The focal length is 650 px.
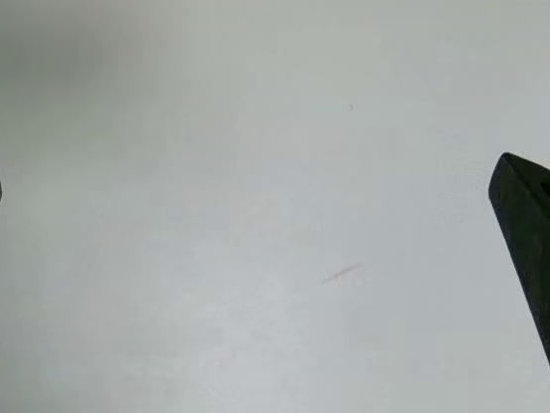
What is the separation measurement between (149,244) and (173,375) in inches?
2.69

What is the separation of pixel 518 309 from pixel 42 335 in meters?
0.257

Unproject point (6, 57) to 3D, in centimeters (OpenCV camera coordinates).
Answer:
(-12.6, -7.0, 29.0)

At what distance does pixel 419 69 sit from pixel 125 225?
0.566 ft

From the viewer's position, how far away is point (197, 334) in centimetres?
32.5

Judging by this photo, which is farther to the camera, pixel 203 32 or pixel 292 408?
pixel 292 408

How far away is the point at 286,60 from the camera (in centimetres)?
32.9

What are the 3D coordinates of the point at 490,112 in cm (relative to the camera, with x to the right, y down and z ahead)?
(11.4, -5.0, 36.3)

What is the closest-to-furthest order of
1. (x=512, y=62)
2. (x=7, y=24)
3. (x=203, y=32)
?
1. (x=7, y=24)
2. (x=203, y=32)
3. (x=512, y=62)

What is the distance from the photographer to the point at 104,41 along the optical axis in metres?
0.302

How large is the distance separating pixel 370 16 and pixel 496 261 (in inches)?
5.86

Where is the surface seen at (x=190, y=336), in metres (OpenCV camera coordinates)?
(-0.043, 0.066, 0.325)

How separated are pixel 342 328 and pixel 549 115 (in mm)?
162

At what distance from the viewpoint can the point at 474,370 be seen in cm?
37.1

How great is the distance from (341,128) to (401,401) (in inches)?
5.92

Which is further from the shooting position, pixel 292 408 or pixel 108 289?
pixel 292 408

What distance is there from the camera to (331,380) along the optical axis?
0.348m

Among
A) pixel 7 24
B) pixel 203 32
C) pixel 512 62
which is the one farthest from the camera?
pixel 512 62

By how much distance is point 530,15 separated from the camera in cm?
36.6

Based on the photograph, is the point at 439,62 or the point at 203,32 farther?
the point at 439,62

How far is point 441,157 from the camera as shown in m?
0.357

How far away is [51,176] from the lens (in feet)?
0.982

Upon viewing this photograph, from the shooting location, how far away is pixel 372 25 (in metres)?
0.341
